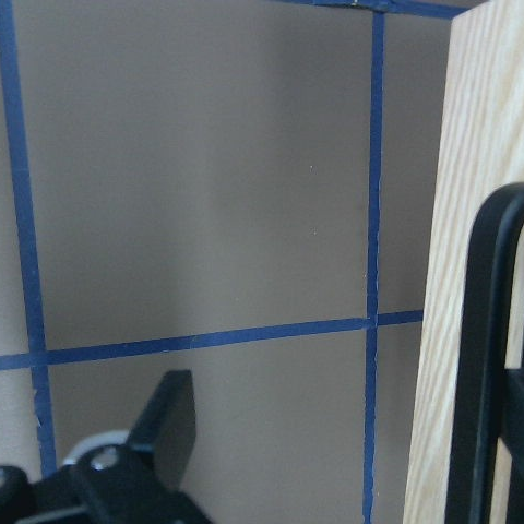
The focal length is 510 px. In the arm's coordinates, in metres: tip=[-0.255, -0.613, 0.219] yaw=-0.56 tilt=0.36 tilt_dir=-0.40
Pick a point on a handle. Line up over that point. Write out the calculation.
Handle: at (485, 359)
Spot straight below the gripper: (225, 272)
Gap right in the image: about 0.028 m
Gap up in the image: about 0.014 m, after correcting for the viewing angle (in raw pixels, the point is below the landing spot)
Image right, in the arm's axes = (cos(yaw), sin(yaw)) = (cos(-0.56), sin(-0.56)) = (0.847, -0.531)
Image up, in the arm's axes = (-sin(yaw), cos(yaw)) = (0.531, 0.847)
Move = gap right * image right + gap up * image up = 0.028 * (0.847, -0.531) + 0.014 * (0.531, 0.847) = (0.031, -0.003) m
New position = tip + move = (-0.255, -0.613) + (0.031, -0.003) = (-0.224, -0.616) m
Length of the move = sqrt(0.031^2 + (-0.003)^2) = 0.031 m
Lined up already (within 0.02 m)? 0.031 >= 0.02, so no
